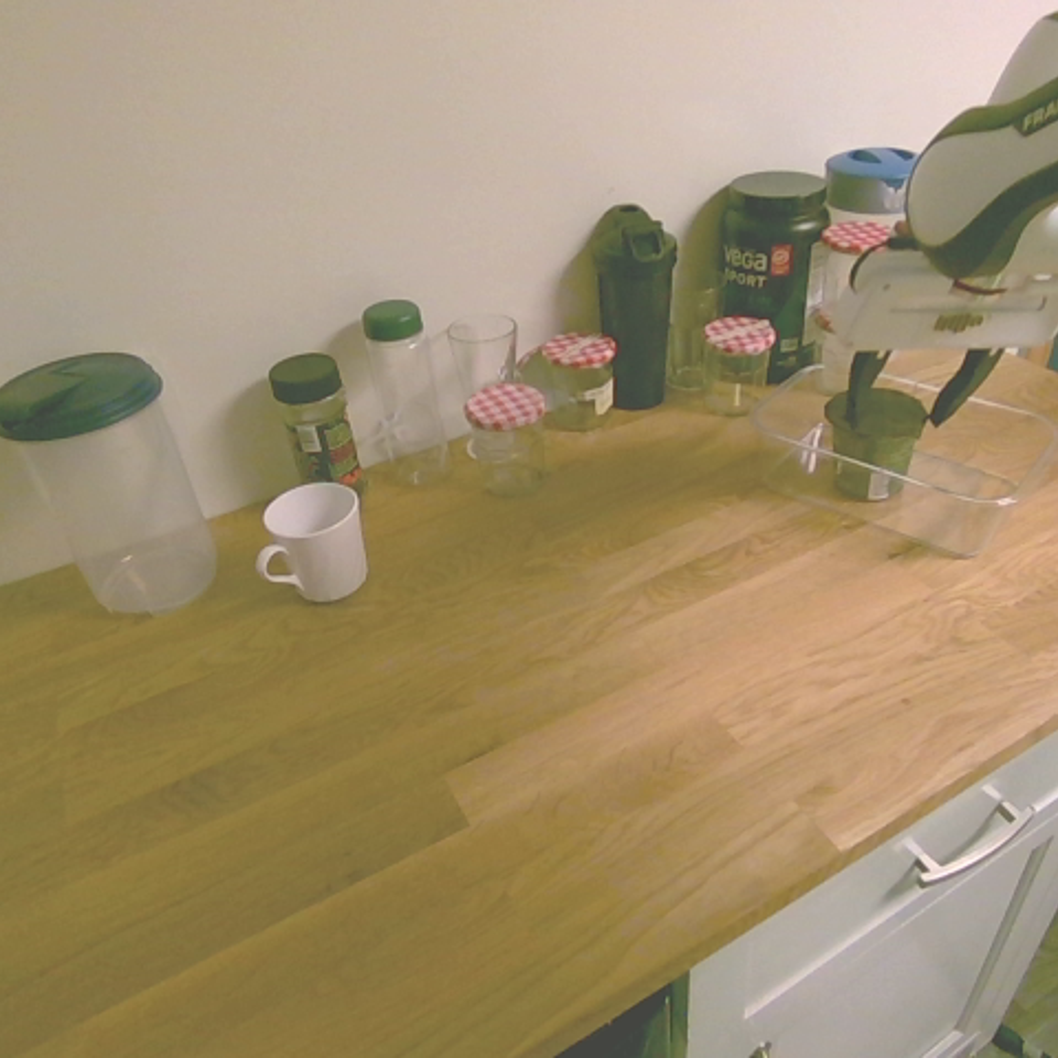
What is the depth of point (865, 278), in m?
0.68
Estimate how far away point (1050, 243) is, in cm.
52.2
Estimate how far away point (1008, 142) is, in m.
0.48
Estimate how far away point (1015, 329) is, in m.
0.73
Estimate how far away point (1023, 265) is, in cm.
53.7
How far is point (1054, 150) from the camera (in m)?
0.46
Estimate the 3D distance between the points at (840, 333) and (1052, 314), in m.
0.18
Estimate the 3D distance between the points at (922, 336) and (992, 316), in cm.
5.8
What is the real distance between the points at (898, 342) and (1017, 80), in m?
0.20
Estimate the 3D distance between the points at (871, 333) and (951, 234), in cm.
18.5
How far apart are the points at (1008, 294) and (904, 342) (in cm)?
8.5
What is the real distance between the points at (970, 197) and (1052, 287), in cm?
23.3
